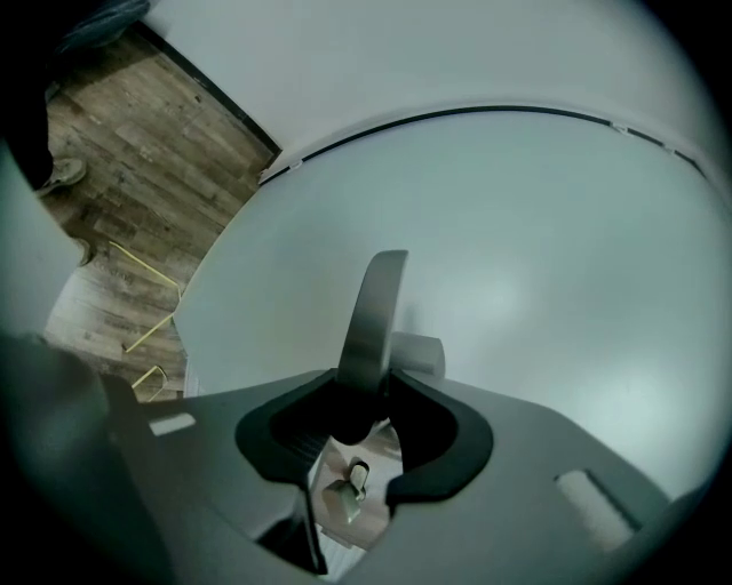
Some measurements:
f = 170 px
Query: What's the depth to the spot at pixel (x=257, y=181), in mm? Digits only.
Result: 819
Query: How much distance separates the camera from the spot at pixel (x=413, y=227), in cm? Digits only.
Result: 29.5
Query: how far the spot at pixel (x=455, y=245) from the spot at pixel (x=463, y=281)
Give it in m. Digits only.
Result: 0.063
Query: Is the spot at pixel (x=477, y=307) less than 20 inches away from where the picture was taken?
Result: yep
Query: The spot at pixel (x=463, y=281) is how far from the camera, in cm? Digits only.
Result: 22.7
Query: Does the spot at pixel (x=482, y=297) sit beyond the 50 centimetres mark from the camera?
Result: nope
